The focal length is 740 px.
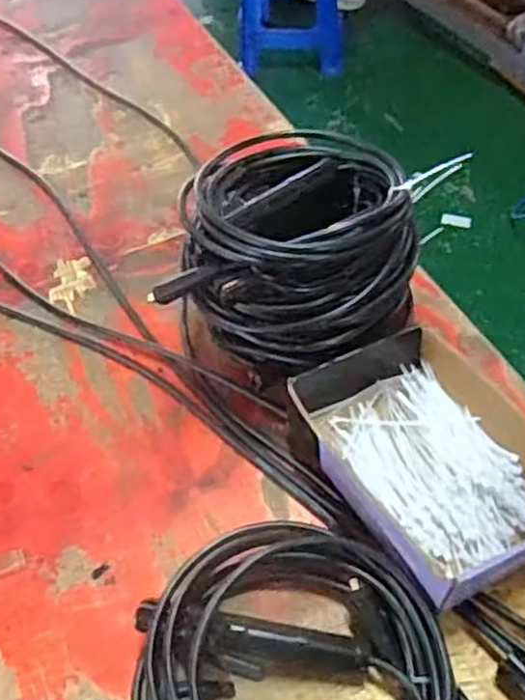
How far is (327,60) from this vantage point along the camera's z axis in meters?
2.509

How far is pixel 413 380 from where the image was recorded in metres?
0.784

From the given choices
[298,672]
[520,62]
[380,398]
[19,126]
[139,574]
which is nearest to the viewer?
[298,672]

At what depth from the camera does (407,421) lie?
2.471 ft

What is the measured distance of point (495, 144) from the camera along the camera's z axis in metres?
2.116

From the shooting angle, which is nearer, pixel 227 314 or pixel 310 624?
pixel 310 624

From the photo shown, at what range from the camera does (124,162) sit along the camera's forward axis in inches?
43.74

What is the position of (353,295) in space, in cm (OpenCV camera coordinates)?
(8.9, -5.3, 71.9)

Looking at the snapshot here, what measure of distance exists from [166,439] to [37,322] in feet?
0.812

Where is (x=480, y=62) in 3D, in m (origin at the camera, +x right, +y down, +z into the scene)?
(0.794, -1.048, 2.695)

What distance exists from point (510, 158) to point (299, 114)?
693 mm

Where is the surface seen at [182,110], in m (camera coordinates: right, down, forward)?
(-0.126, -0.380, 1.174)

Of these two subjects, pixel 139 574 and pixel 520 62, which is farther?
pixel 520 62

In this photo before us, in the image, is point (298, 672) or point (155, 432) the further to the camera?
point (155, 432)

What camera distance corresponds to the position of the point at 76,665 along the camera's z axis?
2.099 ft

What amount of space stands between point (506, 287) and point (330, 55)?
1.077 metres

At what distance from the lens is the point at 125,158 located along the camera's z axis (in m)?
1.115

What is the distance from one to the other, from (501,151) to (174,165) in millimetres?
1333

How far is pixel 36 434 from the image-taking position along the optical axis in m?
0.800

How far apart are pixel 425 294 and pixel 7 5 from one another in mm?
1104

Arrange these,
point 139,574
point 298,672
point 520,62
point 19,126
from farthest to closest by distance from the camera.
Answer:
point 520,62 → point 19,126 → point 139,574 → point 298,672

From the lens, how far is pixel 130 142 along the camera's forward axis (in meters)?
1.139

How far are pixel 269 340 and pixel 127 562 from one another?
0.828ft
